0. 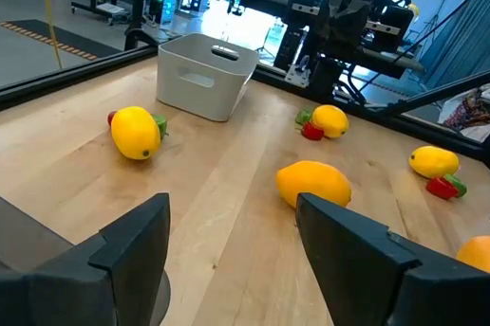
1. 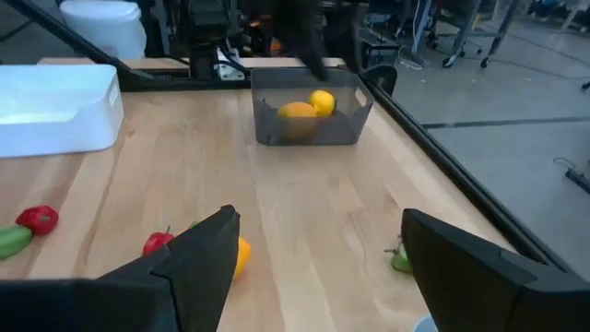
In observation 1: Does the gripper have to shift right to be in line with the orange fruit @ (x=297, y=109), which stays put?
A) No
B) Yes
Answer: A)
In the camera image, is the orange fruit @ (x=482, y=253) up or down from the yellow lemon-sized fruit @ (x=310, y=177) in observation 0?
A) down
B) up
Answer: A)
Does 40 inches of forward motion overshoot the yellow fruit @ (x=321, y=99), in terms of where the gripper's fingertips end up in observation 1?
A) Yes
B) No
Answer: A)
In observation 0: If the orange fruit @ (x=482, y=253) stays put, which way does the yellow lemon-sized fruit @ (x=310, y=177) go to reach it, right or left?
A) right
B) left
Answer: A)
